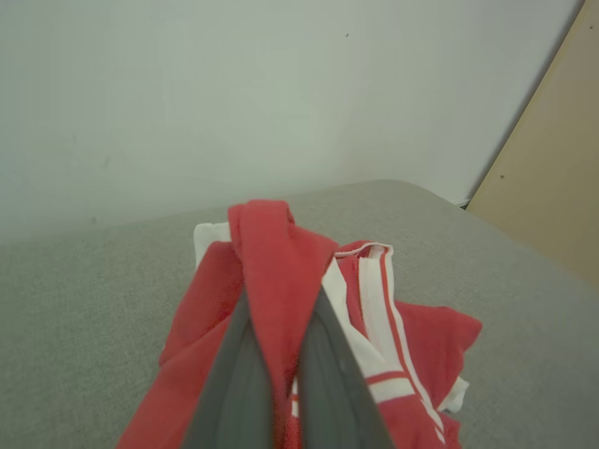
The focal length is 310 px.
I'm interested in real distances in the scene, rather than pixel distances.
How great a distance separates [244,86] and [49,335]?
39.0 cm

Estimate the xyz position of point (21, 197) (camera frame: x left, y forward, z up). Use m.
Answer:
(0.340, 0.336, 0.033)

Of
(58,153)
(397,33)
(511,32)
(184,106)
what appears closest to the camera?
(58,153)

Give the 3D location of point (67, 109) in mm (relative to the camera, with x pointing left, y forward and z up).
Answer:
(268, 321, 134)

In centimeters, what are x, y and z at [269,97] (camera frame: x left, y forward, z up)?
(4.8, 47.9, 20.3)

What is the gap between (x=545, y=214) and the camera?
921mm

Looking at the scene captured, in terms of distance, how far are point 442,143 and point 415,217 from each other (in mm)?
495

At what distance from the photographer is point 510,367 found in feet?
0.888

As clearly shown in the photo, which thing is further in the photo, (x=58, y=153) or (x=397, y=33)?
(x=397, y=33)

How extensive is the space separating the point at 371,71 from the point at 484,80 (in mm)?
440

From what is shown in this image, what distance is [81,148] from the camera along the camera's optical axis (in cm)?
35.1

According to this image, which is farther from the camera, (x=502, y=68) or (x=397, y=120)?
(x=502, y=68)

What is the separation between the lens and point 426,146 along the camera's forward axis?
84.3cm

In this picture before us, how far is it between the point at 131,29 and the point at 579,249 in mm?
1114

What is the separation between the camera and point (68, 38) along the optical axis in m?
0.288

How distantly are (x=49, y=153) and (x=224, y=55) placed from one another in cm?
25.6

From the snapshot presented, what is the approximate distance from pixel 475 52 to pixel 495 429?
81.4 centimetres

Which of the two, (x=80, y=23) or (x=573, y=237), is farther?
(x=573, y=237)

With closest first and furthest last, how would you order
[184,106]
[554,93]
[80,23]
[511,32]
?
[80,23], [184,106], [511,32], [554,93]

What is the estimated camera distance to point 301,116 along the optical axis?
21.25 inches

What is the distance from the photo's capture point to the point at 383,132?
0.702 meters

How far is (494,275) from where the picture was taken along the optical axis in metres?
0.394

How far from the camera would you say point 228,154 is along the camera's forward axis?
0.488m
